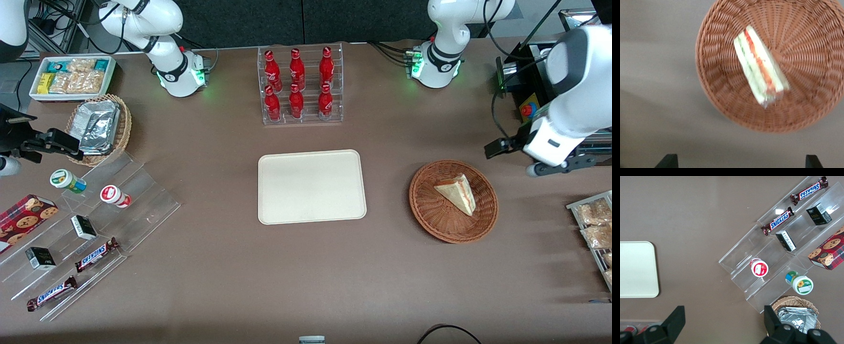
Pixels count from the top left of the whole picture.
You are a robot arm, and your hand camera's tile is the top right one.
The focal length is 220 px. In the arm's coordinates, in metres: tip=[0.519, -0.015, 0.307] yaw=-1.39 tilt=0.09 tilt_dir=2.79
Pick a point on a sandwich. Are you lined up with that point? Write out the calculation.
Sandwich: pixel (760, 67)
Going straight down, the gripper lands at: (756, 92)
Gap right in the picture ~ 0.005 m
Gap up in the picture ~ 0.037 m
Picture right, in the arm's axes = (cos(yaw), sin(yaw)) = (cos(-1.39), sin(-1.39)) = (0.180, -0.984)
Picture up, in the arm's axes = (-sin(yaw), cos(yaw)) = (0.984, 0.180)
Move = gap right * picture right + gap up * picture up = 0.005 * (0.180, -0.984) + 0.037 * (0.984, 0.180) = (0.037, 0.002) m
Target = tip + move = (0.519, -0.015) + (0.037, 0.002) = (0.556, -0.013) m
Length of the move = sqrt(0.037**2 + 0.002**2) = 0.037 m
Lined up (within 0.02 m)? 0.037 >= 0.02, so no
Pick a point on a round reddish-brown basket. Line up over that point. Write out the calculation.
Round reddish-brown basket: pixel (814, 24)
Going straight down, the gripper lands at: (756, 92)
Gap right in the picture ~ 0.108 m
Gap up in the picture ~ 0.107 m
Picture right, in the arm's axes = (cos(yaw), sin(yaw)) = (cos(-1.39), sin(-1.39)) = (0.180, -0.984)
Picture up, in the arm's axes = (-sin(yaw), cos(yaw)) = (0.984, 0.180)
Move = gap right * picture right + gap up * picture up = 0.108 * (0.180, -0.984) + 0.107 * (0.984, 0.180) = (0.125, -0.087) m
Target = tip + move = (0.519, -0.015) + (0.125, -0.087) = (0.644, -0.102) m
Length of the move = sqrt(0.125**2 + (-0.087)**2) = 0.152 m
Already lined up (within 0.02 m)? 0.152 >= 0.02, so no
